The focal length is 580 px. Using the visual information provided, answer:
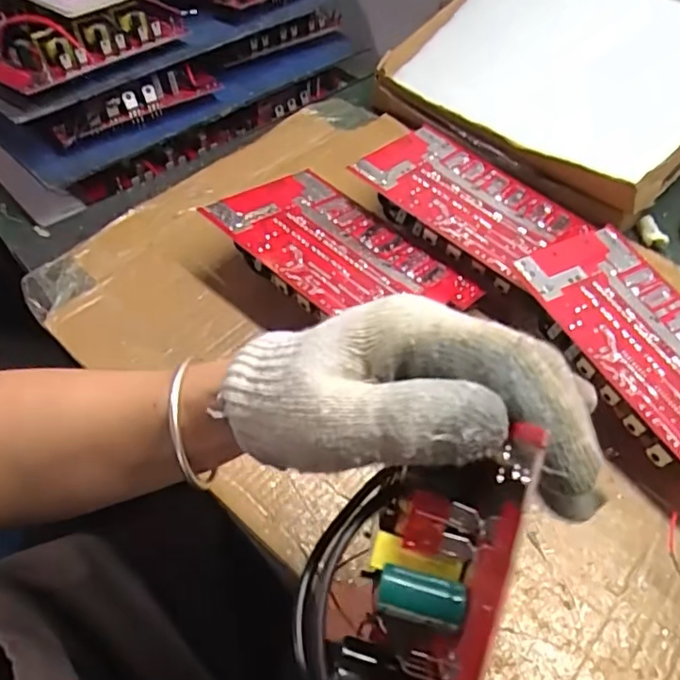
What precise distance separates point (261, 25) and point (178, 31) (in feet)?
0.349

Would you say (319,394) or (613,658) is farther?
(613,658)

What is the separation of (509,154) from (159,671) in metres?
0.520

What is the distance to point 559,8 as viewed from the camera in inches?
28.07

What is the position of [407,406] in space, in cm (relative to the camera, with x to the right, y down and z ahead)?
(2.1, 2.1, 18.3)

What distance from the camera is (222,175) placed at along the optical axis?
1.905 feet

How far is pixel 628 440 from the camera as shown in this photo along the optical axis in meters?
0.394

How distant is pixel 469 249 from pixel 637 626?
275mm

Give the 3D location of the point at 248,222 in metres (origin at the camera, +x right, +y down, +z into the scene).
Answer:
(-0.072, -0.091, 0.455)

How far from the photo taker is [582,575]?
356mm

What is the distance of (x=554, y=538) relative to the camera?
0.368m

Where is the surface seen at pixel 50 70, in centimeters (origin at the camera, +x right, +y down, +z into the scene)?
(-28.5, -26.6, 57.5)

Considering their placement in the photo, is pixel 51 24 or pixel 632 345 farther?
pixel 51 24

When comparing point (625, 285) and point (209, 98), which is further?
point (209, 98)

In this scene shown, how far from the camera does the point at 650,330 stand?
0.415m

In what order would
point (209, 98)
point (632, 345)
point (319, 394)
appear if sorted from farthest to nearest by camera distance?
point (209, 98)
point (632, 345)
point (319, 394)

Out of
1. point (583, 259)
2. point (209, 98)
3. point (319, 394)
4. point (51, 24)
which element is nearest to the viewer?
point (319, 394)

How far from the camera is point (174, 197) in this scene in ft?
1.812

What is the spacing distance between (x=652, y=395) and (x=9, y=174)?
69.5 centimetres

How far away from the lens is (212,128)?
71.5 cm

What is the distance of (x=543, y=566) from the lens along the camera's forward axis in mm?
359

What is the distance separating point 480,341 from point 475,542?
0.064 m

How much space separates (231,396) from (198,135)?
1.861 feet
